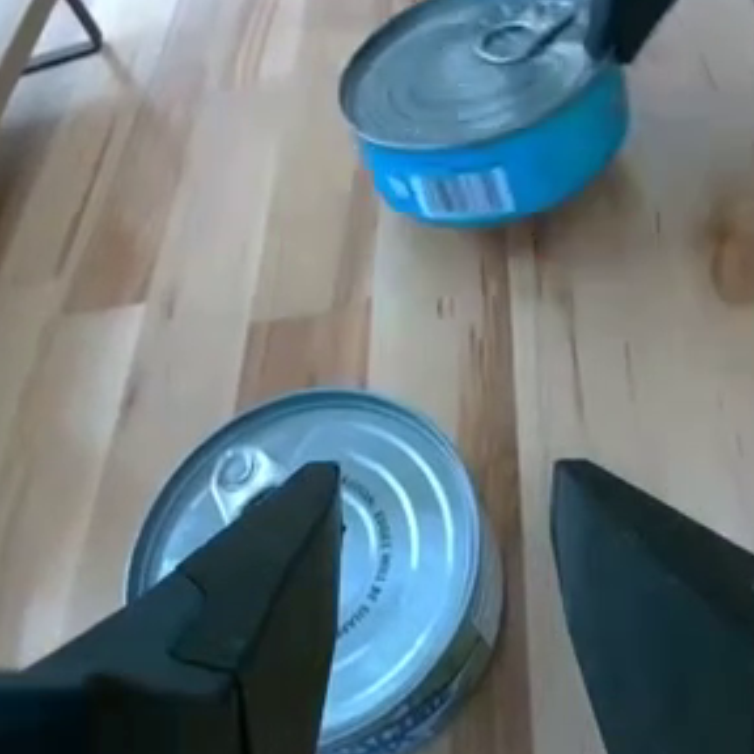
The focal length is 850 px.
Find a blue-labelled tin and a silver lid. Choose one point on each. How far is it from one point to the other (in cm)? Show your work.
Blue-labelled tin: pixel (488, 111), depth ≈ 23.1 cm
Silver lid: pixel (475, 61), depth ≈ 24.7 cm
Difference in the image plane ≈ 1.9 cm
Depth difference = 24.7 - 23.1 = 1.6 cm
Straight-line distance = √(difference in the image plane² + depth difference²) = √(1.9² + 1.6²) = 2.5 cm
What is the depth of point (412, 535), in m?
0.185
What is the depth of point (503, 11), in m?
0.256
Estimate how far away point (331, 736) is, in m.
0.165
